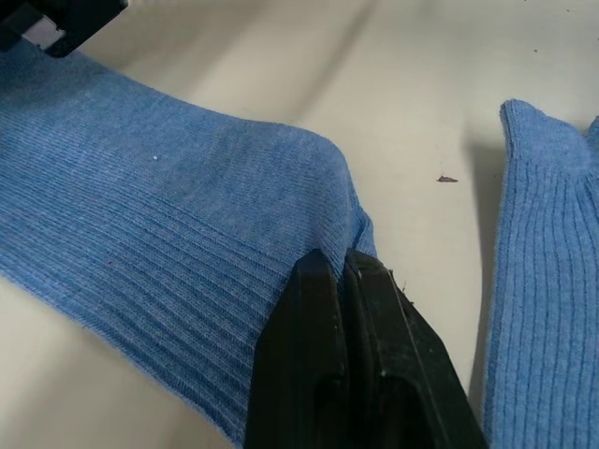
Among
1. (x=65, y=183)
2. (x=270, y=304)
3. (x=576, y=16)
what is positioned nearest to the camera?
(x=270, y=304)

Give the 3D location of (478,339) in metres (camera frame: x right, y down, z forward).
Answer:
(0.048, 0.032, 0.099)

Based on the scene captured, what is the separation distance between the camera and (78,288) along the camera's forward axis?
3.75 inches

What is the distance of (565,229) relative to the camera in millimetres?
105

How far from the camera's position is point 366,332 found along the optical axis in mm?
63

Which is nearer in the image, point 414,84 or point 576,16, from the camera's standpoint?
point 414,84

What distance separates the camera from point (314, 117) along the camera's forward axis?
0.145m

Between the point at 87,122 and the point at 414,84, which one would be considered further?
the point at 414,84

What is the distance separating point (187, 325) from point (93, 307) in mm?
26

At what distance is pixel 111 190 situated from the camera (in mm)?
112

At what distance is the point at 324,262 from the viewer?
0.085 meters

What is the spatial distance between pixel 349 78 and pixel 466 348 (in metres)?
0.117

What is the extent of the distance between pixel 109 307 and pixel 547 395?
0.341 ft

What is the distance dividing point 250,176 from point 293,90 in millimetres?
58

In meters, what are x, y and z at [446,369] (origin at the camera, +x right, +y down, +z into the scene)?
(0.024, 0.025, 0.061)

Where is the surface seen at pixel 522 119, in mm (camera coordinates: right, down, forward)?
(70, -32, 115)

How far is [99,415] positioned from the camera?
8.5 centimetres

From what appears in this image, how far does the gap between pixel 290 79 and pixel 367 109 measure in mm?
36

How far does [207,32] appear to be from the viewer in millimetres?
172

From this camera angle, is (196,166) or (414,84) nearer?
(196,166)

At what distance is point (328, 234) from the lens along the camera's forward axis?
9.6 centimetres

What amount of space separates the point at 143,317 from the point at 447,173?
0.109 meters

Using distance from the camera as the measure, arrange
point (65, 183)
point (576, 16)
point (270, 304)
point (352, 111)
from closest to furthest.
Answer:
point (270, 304) → point (65, 183) → point (352, 111) → point (576, 16)
